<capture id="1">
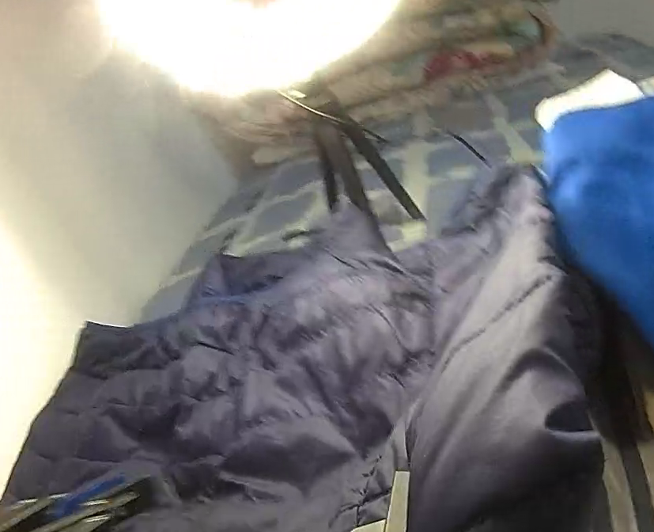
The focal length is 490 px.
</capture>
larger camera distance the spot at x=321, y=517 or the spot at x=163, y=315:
spot at x=163, y=315
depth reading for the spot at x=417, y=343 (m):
0.31
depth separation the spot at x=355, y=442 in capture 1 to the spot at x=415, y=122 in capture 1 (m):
0.55
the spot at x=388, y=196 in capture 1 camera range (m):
0.61
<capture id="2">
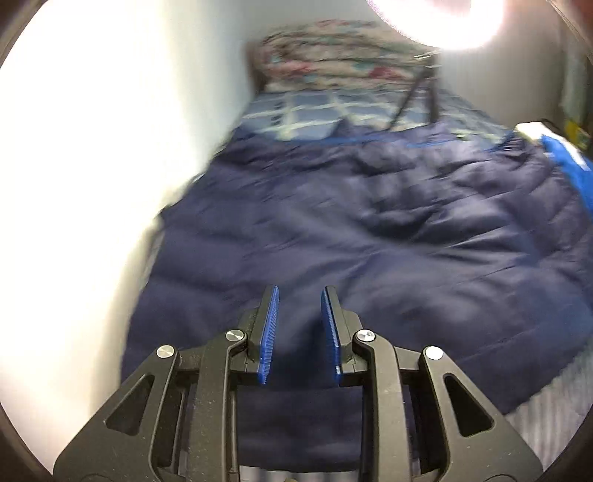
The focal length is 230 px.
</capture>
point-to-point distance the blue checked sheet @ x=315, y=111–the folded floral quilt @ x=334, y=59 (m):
0.38
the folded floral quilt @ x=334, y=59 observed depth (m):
0.64
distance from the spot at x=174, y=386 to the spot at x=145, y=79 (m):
0.33
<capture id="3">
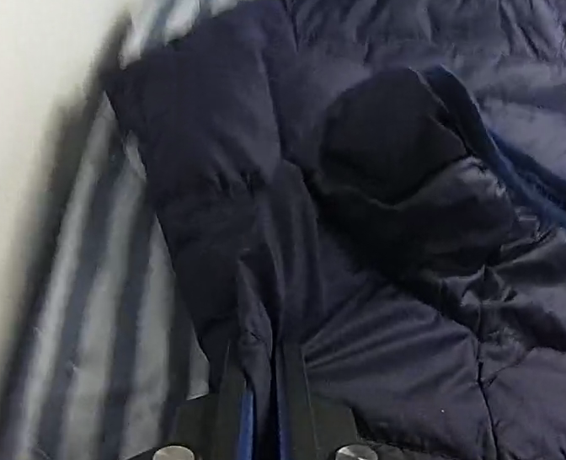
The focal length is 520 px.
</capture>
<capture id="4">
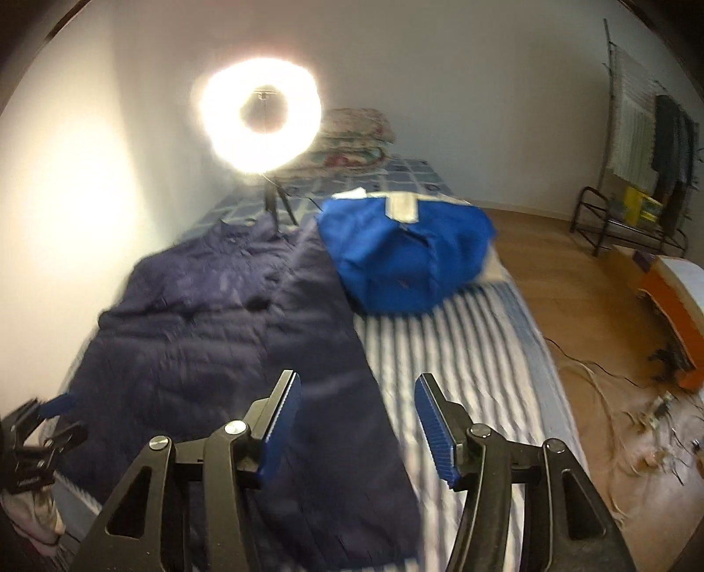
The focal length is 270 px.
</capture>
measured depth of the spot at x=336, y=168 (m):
1.12
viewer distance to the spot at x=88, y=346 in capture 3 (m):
0.17
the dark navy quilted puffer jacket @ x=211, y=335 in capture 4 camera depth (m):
0.39
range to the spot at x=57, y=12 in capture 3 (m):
0.20
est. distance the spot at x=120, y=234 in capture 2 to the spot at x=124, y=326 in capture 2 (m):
0.10
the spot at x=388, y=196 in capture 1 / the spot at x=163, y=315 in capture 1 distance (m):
0.34
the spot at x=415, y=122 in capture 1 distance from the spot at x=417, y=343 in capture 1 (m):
0.61
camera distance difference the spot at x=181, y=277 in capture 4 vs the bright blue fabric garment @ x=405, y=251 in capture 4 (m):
0.10
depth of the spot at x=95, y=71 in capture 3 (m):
0.26
